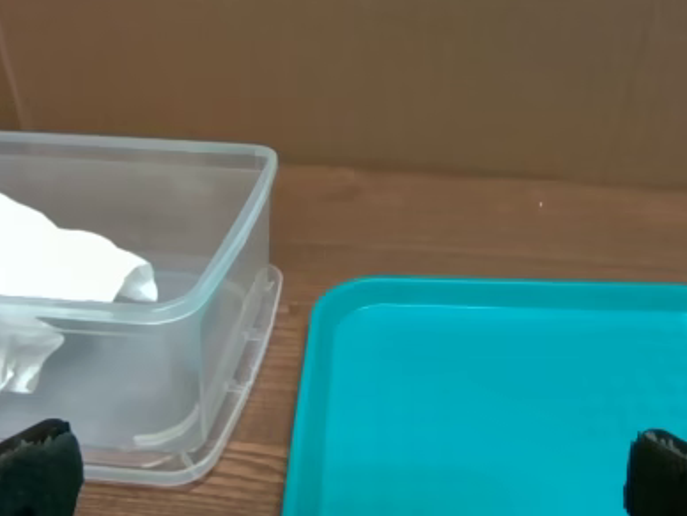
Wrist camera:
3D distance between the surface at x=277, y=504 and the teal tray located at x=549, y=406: 15.8 centimeters
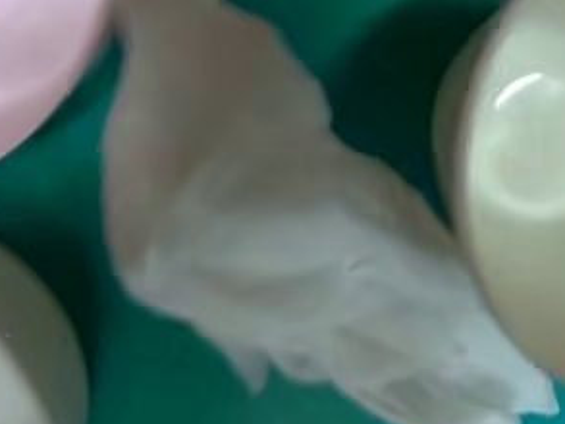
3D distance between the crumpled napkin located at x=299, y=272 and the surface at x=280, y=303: 0.9 centimeters
